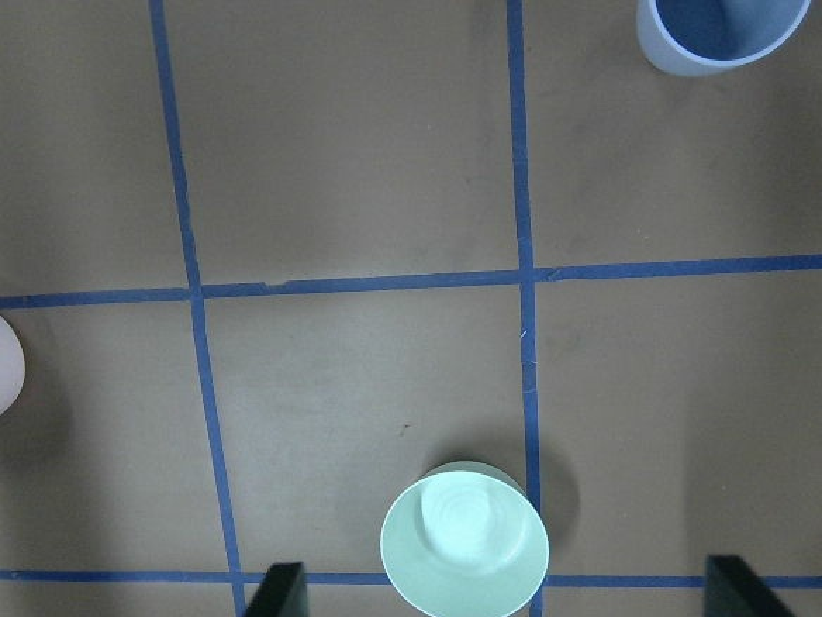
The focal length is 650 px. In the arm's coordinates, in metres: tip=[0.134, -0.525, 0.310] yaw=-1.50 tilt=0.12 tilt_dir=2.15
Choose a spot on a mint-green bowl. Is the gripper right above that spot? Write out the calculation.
Mint-green bowl: at (465, 547)
Where the gripper would land: (519, 350)
Gap right in the image: about -0.042 m
Gap up in the image: about -0.154 m
Image right, in the arm's axes = (cos(yaw), sin(yaw)) = (cos(-1.50), sin(-1.50)) = (0.071, -0.997)
Image up, in the arm's axes = (-sin(yaw), cos(yaw)) = (0.997, 0.071)
Move = gap right * image right + gap up * image up = -0.042 * (0.071, -0.997) + (-0.154) * (0.997, 0.071) = (-0.157, 0.031) m
Goal = tip + move = (0.134, -0.525) + (-0.157, 0.031) = (-0.023, -0.494) m
Distance to move = sqrt((-0.157)^2 + 0.031^2) = 0.160 m
Lined up (within 0.02 m)? 0.160 >= 0.02, so no
